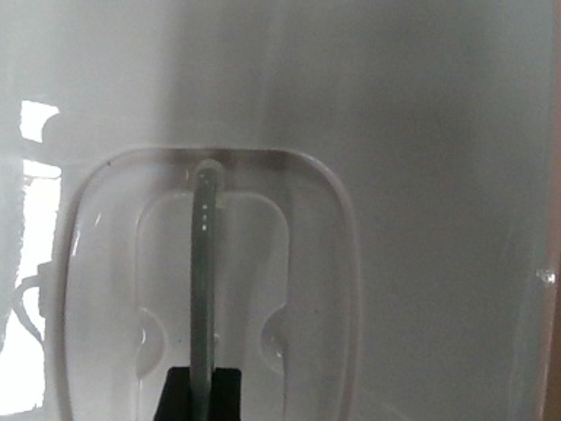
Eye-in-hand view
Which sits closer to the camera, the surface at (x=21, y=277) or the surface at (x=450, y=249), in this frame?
the surface at (x=21, y=277)
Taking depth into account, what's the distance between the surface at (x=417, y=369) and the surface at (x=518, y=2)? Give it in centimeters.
about 14.5 cm
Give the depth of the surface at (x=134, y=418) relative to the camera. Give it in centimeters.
about 20.1 cm
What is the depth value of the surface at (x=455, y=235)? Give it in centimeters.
about 22.4 cm
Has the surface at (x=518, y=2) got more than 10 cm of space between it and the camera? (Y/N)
Y
